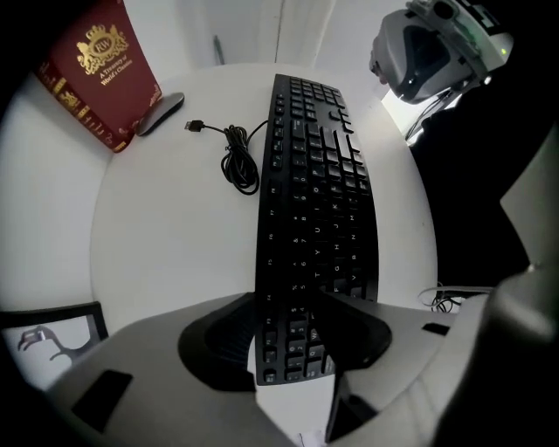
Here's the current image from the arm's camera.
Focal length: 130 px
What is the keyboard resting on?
The keyboard is resting on a white table.
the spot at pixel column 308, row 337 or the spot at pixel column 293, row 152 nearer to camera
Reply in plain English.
Of the spot at pixel column 308, row 337 and the spot at pixel column 293, row 152, the camera is closer to the spot at pixel column 308, row 337.
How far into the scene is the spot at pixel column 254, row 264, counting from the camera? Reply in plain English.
The z-distance from the camera to the spot at pixel column 254, row 264 is 12.3 cm.
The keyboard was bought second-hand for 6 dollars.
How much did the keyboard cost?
6 dollars
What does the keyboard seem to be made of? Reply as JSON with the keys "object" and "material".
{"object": "keyboard", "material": "plastic"}
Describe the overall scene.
A black keyboard lies on a white table with its cable bundled beside it. A dark red book with gold decoration stands near the table's edge, and the grey and black jaws of a gripper reach in from the bottom. Another grey device is visible at the upper right.
